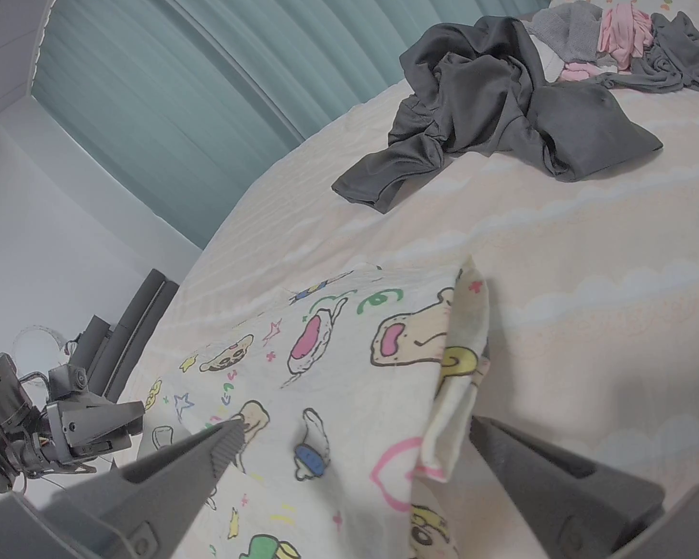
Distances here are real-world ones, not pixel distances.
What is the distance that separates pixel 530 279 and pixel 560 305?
24 mm

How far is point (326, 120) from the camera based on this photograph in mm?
1302

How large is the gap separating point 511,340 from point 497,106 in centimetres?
21.7

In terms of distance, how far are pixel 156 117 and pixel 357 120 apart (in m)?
1.636

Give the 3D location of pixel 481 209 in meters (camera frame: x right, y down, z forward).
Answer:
(0.105, -0.057, 0.182)

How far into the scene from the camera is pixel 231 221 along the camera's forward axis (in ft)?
3.173

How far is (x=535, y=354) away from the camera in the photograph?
4.02 inches

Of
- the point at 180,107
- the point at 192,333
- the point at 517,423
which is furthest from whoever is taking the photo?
the point at 180,107

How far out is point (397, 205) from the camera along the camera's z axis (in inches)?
10.10

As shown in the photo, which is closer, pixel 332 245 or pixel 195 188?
pixel 332 245

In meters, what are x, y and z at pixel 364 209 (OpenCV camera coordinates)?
(0.018, -0.084, 0.295)

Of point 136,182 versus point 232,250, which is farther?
point 136,182

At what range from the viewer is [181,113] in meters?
1.299

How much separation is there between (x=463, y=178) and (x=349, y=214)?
5.69 inches

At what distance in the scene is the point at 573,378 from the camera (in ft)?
0.276

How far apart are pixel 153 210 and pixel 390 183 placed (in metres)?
2.648

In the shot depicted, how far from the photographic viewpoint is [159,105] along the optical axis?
123.6 centimetres

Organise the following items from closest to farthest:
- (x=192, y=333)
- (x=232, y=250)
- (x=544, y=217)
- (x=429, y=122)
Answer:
(x=544, y=217) → (x=429, y=122) → (x=192, y=333) → (x=232, y=250)

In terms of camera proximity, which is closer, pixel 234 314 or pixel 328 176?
pixel 234 314

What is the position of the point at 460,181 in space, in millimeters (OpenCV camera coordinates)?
(104, -94, 217)

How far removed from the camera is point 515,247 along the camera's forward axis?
0.144 metres

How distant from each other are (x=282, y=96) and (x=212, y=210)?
3.873 feet

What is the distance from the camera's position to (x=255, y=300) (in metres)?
0.330
